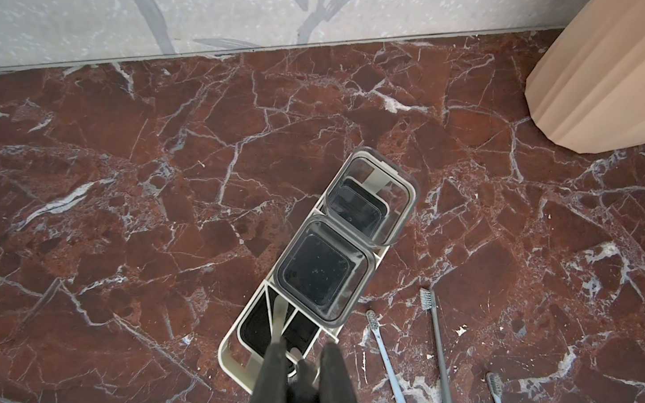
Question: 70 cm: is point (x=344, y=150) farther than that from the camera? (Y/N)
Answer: N.

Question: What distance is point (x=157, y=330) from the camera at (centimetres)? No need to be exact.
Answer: Point (x=157, y=330) sits 35 cm from the camera.

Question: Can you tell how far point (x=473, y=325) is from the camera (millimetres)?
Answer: From the lens, point (x=473, y=325) is about 388 mm away.

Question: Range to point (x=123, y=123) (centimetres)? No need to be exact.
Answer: Along the camera's viewing axis, point (x=123, y=123) is 39 cm out.

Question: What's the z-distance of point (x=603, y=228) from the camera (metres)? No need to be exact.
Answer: Point (x=603, y=228) is at a depth of 0.44 m.

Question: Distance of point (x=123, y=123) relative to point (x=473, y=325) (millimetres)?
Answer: The real-world distance between point (x=473, y=325) and point (x=123, y=123) is approximately 519 mm.

